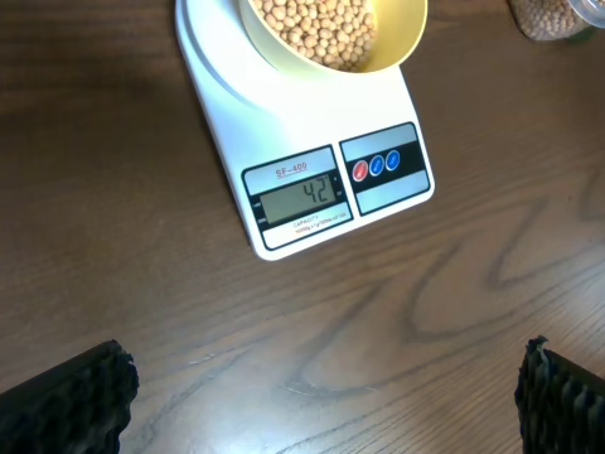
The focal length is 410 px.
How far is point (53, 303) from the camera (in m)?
0.231
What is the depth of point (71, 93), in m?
0.246
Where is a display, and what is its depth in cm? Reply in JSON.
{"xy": [308, 194], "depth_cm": 27.9}
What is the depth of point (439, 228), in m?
0.340
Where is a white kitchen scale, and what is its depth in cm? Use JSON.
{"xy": [319, 139], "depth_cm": 28.2}
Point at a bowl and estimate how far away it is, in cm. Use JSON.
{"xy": [397, 43], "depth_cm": 26.0}
